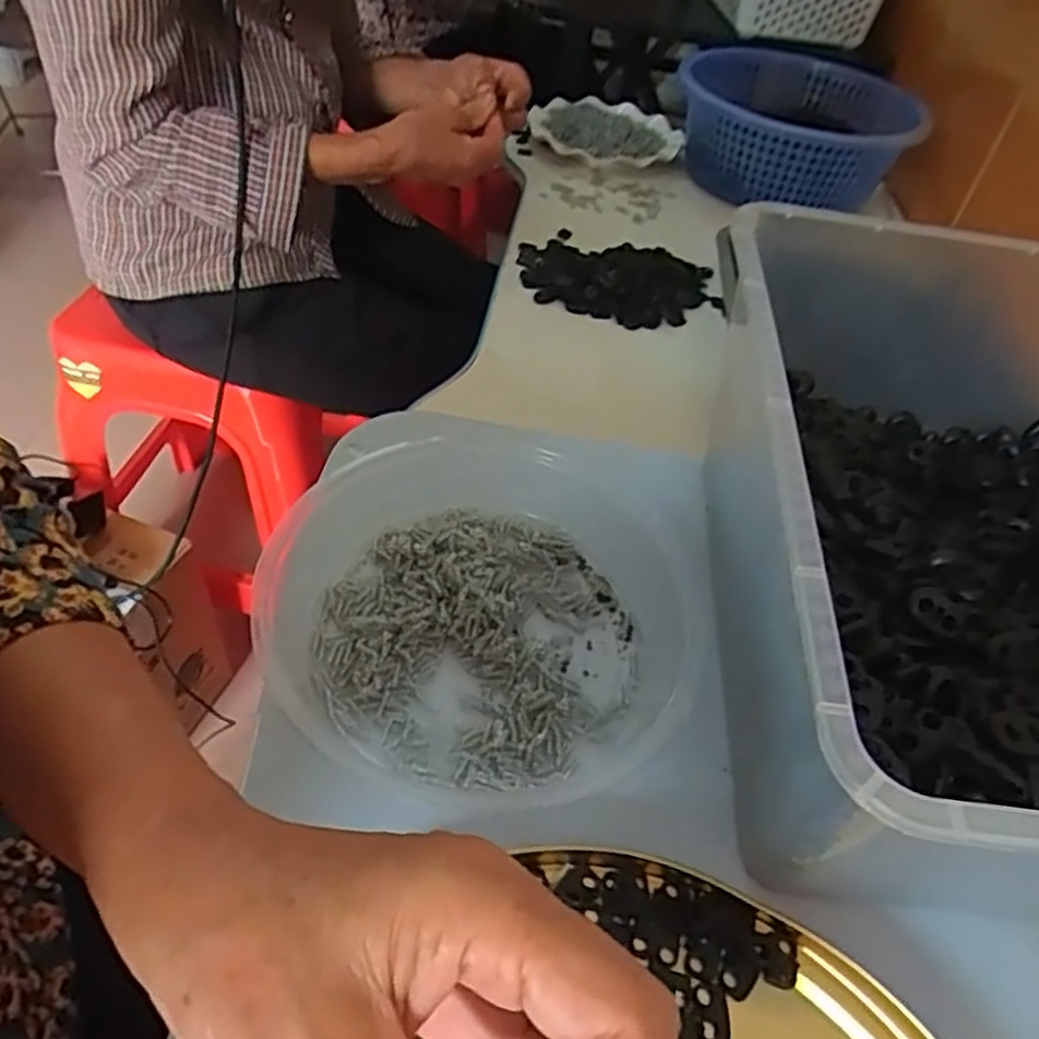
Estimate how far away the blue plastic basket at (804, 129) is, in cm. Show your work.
Endpoints: (685, 116), (928, 133)
Physical size ≈ 29.7 cm
Apparent size = sqrt((928 - 685)^2 + (133 - 116)^2) = 244 px
Focal length ≈ 780 px
Depth = focal length * physical size / apparent size = 780 * 29.7 / 244 = 94.9 cm
